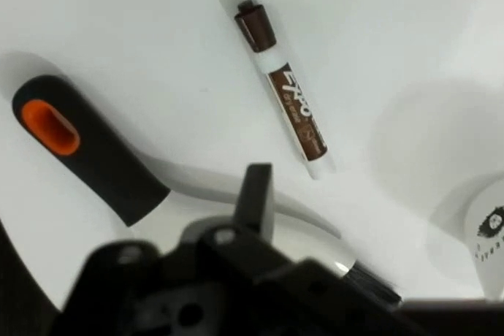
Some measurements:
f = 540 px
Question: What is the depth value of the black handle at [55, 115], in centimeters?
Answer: Around 31.5 centimeters.

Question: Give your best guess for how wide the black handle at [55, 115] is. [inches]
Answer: It measures about 1.3 inches.

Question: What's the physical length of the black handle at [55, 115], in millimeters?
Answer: close to 103 millimeters

